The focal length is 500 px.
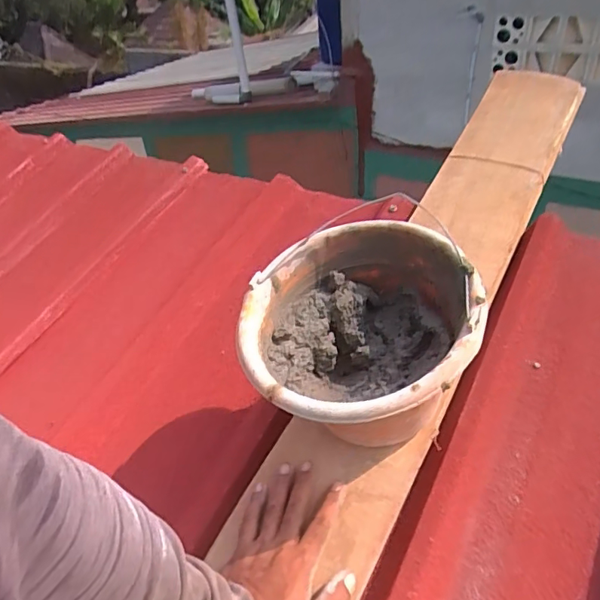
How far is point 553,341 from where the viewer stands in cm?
67.8

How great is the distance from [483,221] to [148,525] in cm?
68.0

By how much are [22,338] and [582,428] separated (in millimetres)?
874

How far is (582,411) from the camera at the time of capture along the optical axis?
616mm

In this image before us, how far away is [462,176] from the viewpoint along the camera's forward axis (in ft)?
2.987

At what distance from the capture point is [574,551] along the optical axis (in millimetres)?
523

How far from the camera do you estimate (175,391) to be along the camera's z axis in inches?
30.79

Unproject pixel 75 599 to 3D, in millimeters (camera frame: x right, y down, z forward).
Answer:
(-147, 197, 331)

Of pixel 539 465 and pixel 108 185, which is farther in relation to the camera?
pixel 108 185

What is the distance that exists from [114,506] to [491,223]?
697mm

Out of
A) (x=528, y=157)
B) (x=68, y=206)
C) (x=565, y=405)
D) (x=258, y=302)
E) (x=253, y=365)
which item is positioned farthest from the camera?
(x=68, y=206)

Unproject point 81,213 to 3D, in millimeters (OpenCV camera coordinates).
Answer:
(-500, -198, 1153)

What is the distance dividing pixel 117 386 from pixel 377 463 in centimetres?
44.1

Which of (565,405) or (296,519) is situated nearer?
(296,519)

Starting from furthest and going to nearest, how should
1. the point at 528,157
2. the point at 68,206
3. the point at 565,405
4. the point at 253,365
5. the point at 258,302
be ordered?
the point at 68,206, the point at 528,157, the point at 565,405, the point at 258,302, the point at 253,365

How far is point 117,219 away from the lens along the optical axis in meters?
1.142

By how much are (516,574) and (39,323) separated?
2.695 feet

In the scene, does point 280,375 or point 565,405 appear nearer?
point 280,375

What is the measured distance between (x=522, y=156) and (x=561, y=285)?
30.4 cm

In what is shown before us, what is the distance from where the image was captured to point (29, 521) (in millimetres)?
295

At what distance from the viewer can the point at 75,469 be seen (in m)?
0.338

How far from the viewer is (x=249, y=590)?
0.477 m

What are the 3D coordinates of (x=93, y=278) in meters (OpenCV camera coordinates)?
(-0.407, -0.042, 0.992)
